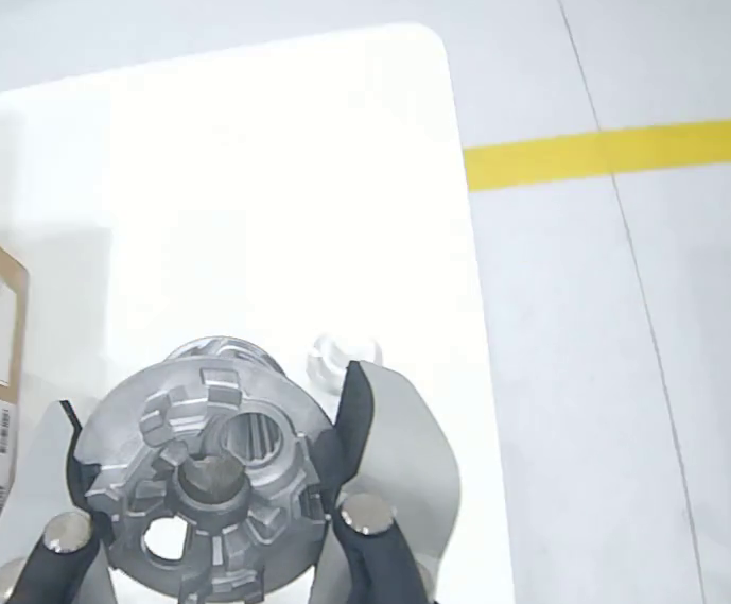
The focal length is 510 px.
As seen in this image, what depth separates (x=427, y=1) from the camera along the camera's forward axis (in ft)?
4.383

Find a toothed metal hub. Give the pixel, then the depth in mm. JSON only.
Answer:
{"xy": [204, 499], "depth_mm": 93}

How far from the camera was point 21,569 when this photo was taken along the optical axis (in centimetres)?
6.7

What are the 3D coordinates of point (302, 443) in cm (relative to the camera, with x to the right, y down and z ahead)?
(-1.2, 2.9, 9.8)

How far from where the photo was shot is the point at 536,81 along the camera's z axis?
1261mm

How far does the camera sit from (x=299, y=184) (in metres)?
0.398

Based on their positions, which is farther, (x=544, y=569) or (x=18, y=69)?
(x=18, y=69)

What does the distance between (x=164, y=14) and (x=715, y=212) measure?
4.244ft

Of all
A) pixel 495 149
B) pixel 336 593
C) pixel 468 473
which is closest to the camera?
pixel 336 593

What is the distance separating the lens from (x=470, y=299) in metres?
0.379

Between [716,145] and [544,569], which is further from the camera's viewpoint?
[716,145]

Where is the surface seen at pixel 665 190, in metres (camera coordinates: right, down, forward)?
(0.567, -0.201, 1.151)

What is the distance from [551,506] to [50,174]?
90.8 cm

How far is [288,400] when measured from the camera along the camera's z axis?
0.100 meters

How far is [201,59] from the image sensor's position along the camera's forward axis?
0.431 m

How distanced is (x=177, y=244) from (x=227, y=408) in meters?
0.309

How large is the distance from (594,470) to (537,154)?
24.37 inches

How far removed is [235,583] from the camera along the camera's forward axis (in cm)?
9.2
